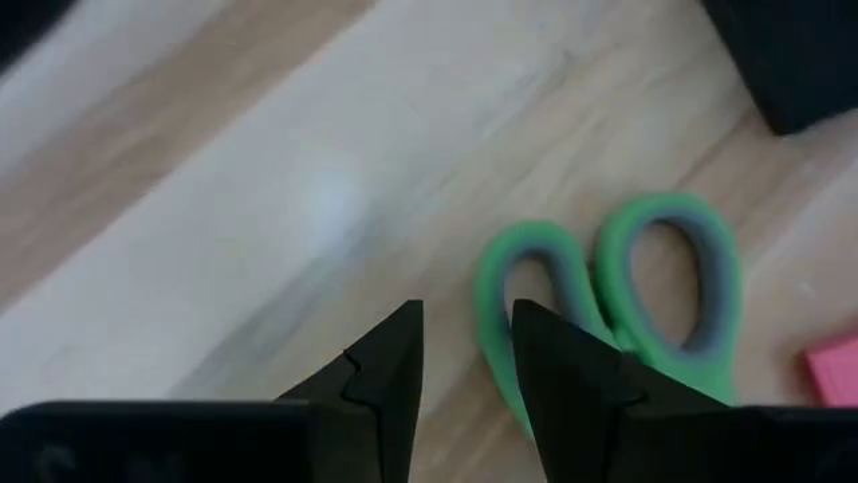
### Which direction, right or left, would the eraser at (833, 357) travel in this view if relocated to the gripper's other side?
left

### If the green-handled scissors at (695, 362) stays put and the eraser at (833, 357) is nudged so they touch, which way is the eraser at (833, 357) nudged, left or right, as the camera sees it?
left

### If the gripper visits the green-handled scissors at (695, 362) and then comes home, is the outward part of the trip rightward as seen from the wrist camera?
yes

